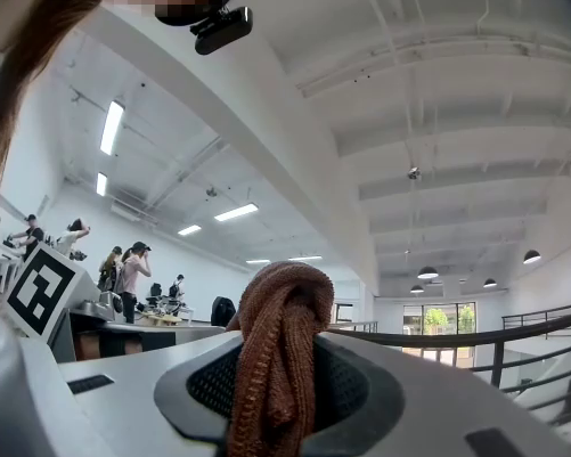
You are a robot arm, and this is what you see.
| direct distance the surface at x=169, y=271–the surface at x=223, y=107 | 6.4 meters |
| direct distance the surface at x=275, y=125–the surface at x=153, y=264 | 6.2 meters |
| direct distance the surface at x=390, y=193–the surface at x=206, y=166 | 3.9 meters |
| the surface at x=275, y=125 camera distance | 1.4 meters |
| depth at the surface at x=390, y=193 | 3.4 meters |
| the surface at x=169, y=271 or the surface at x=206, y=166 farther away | The surface at x=169, y=271 |
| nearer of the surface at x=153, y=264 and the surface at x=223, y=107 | The surface at x=223, y=107 |
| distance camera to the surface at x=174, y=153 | 3.0 meters |
